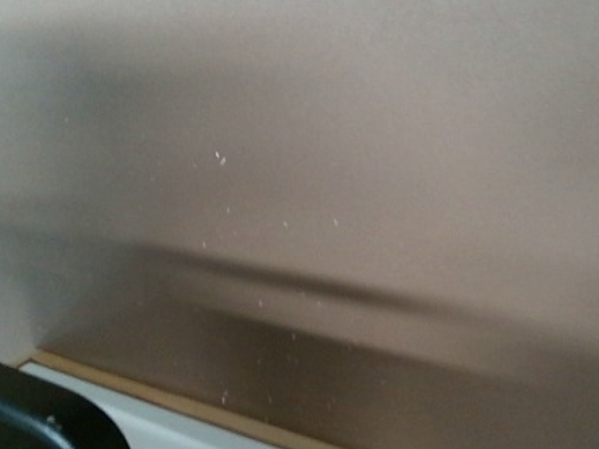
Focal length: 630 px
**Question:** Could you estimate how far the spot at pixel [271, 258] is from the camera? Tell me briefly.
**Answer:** The spot at pixel [271, 258] is at a depth of 29.6 centimeters.

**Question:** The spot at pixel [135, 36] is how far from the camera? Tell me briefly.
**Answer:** The spot at pixel [135, 36] is at a depth of 29.2 centimeters.

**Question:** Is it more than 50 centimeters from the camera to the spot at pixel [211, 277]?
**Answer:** Nope

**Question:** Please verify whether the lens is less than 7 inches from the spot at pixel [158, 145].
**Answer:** Nope

